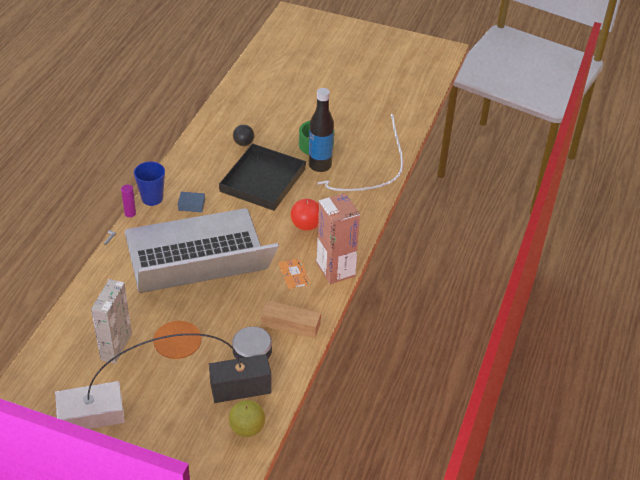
If I'm looking through this camera, how far away is the coaster @ <177, 343>?
A. 7.3 ft
B. 13.1 ft
C. 23.4 ft
D. 42.0 ft
Answer:
A.
The surface at <233, 394> to the box @ <337, 238>, how far?
A. 1.4 ft
B. 2.9 ft
Answer:
A.
Distance from camera: which is greater, the surface at <79, 344> or the surface at <249, 177>?
A. the surface at <249, 177>
B. the surface at <79, 344>
Answer:
A.
Depth of the surface at <305, 126> minus depth of the block @ <291, 319>?
A. 3.0 ft
B. 1.5 ft
C. 5.9 ft
D. 11.5 ft
Answer:
B.
Which is the far one, the surface at <304, 411> or the box @ <337, 238>?
A. the box @ <337, 238>
B. the surface at <304, 411>
Answer:
B.
Does the camera see the surface at <233, 394> at a greater distance than the surface at <207, 220>?
A. No
B. Yes
Answer:
A.
How far is the surface at <162, 329> from where the picture was taken?
A. 7.4 ft
B. 14.4 ft
C. 3.8 ft
D. 28.0 ft
Answer:
A.
